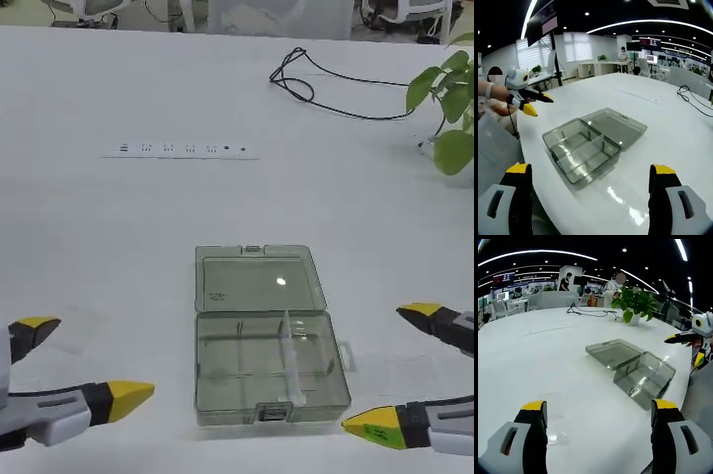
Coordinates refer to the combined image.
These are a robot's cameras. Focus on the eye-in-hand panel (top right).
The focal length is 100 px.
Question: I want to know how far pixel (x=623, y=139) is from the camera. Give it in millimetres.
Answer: 237 millimetres

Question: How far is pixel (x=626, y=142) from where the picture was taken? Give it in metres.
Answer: 0.23 metres

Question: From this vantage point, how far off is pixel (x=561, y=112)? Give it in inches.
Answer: 17 inches

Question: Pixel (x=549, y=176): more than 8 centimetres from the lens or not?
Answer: yes

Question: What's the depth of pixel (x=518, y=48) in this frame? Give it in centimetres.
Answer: 287 centimetres

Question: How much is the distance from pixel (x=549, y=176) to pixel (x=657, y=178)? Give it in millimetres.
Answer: 208 millimetres

